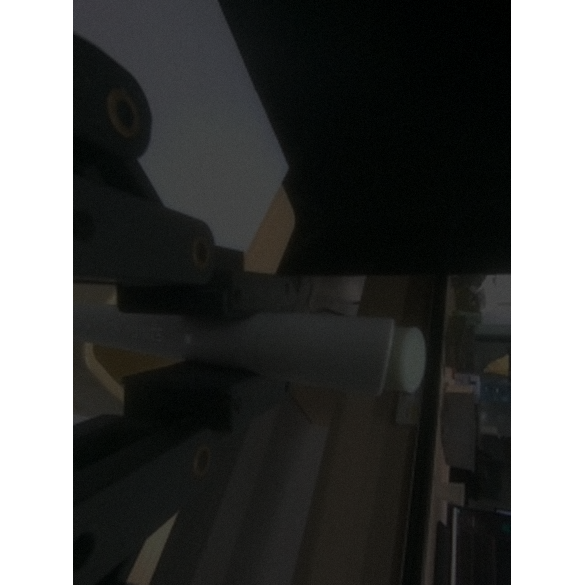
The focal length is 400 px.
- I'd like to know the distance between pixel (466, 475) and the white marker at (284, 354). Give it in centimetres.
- Approx. 227.2 centimetres
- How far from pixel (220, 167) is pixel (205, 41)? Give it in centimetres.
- Approx. 13.4 centimetres
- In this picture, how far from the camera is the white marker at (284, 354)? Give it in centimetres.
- Approx. 7.9 centimetres
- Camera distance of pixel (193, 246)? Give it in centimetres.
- Approx. 6.8 centimetres
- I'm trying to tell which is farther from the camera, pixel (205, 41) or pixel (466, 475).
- Pixel (466, 475)
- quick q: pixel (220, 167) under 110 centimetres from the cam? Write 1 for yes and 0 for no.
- 1
